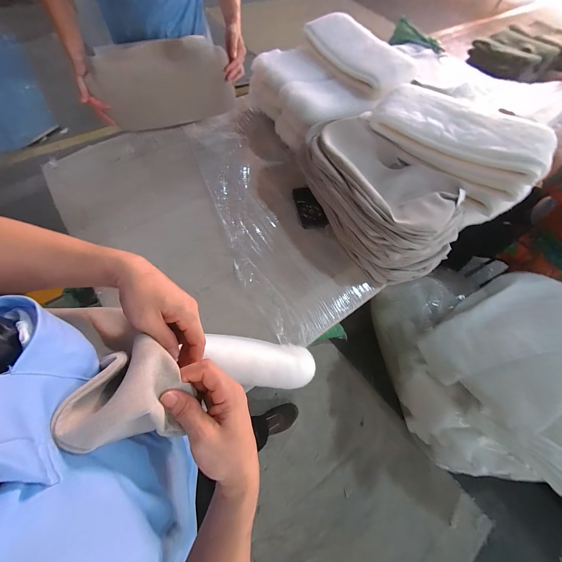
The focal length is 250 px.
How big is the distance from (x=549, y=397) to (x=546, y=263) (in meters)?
0.622

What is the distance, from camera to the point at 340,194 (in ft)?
2.274

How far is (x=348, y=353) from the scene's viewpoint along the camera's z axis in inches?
53.56

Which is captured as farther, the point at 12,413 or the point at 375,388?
the point at 375,388

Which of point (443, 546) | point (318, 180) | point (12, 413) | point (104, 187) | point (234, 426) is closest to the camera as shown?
point (12, 413)

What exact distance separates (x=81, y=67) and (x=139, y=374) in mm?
1012

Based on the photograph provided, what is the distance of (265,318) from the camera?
2.121 feet

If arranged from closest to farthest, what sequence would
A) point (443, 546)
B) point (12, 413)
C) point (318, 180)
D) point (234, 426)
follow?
point (12, 413), point (234, 426), point (318, 180), point (443, 546)

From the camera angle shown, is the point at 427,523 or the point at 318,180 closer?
the point at 318,180

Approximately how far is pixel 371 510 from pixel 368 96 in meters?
1.600

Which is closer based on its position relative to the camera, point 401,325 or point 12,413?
point 12,413

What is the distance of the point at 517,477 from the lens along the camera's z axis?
0.907 meters

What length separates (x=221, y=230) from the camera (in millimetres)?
775

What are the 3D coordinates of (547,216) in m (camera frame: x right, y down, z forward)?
(1.060, -0.255, 1.001)

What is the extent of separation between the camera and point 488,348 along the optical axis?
2.716ft

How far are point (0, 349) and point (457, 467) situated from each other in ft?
4.630

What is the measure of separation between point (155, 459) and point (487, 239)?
1.477 metres

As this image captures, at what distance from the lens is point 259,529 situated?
104.2 cm

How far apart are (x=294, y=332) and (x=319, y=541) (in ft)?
3.304

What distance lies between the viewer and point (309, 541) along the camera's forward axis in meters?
1.023

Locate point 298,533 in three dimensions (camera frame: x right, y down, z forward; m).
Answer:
(0.071, 1.033, 1.031)

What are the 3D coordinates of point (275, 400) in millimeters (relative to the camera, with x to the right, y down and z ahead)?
(-27, 583, 1227)

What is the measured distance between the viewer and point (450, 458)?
39.85 inches
